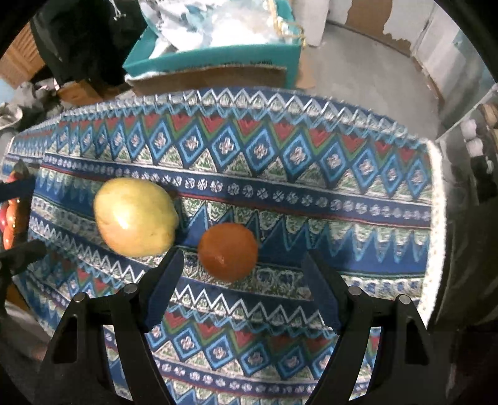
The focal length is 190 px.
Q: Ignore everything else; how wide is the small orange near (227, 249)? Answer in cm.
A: 4.4
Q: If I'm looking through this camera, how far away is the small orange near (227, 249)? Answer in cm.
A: 13.2
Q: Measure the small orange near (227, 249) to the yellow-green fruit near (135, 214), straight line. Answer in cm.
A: 7.4
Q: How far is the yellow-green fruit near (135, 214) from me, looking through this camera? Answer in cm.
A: 13.1
